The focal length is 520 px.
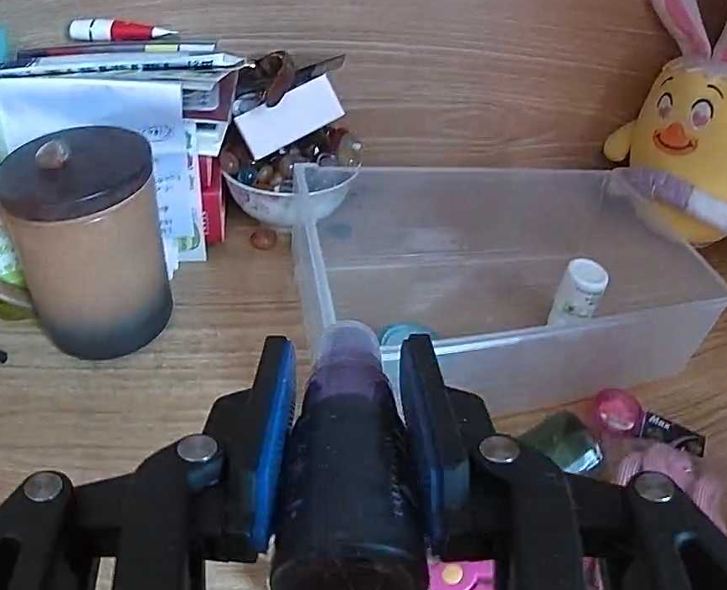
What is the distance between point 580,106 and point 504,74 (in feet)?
0.328

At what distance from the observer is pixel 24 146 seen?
233 millimetres

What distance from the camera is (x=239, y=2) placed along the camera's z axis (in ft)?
1.120

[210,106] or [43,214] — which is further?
[210,106]

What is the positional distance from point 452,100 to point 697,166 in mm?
231

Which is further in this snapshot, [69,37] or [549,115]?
[549,115]

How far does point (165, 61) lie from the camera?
0.270 m

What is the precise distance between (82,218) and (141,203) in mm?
34

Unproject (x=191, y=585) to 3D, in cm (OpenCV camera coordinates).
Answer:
(-2.1, 3.8, 5.5)

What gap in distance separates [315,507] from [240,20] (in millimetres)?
379

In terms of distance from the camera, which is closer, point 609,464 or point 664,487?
point 664,487

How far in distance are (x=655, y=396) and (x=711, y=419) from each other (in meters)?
0.047

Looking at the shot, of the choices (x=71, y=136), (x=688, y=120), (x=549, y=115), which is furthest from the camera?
(x=549, y=115)

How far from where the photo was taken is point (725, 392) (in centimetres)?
30.2

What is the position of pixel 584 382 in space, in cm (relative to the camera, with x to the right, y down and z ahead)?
(12.9, 5.4, 28.1)

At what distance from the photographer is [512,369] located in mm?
247

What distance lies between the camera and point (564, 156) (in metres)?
0.499

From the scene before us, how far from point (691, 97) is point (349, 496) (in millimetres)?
460

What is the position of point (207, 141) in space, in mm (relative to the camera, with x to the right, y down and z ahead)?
(-99, -96, 305)

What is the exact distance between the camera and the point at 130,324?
27.0cm

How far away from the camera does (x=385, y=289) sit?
1.173 ft

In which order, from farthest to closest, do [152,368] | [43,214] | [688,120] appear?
[688,120] → [152,368] → [43,214]

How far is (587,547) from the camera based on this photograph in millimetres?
71
